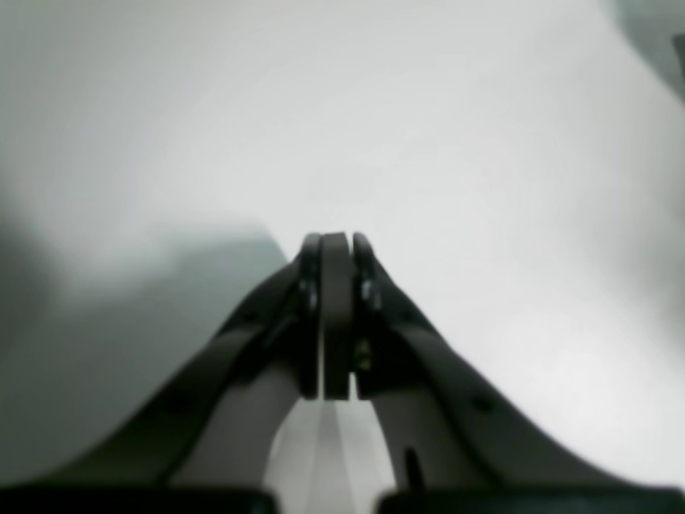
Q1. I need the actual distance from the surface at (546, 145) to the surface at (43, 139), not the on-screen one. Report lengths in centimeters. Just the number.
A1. 20.8

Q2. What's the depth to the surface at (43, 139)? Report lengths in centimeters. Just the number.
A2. 16.1

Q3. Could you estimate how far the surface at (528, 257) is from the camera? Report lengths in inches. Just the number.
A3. 5.8

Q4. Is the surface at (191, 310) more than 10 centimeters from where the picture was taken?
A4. yes

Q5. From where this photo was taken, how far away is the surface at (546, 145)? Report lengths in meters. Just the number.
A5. 0.155

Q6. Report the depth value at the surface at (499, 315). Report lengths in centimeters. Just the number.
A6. 14.4

